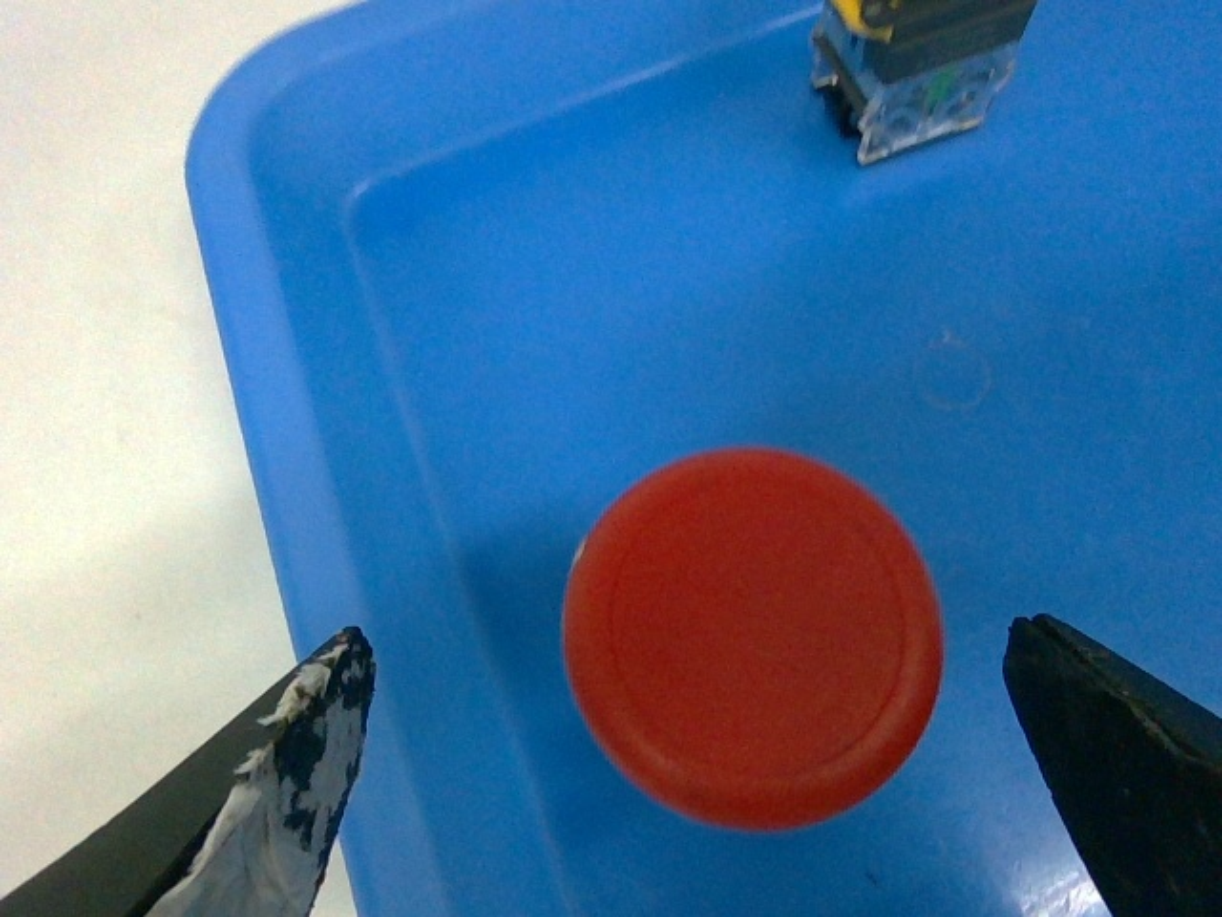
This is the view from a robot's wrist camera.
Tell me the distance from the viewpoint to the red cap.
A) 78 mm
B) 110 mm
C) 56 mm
A) 78 mm

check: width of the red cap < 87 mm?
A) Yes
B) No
A) Yes

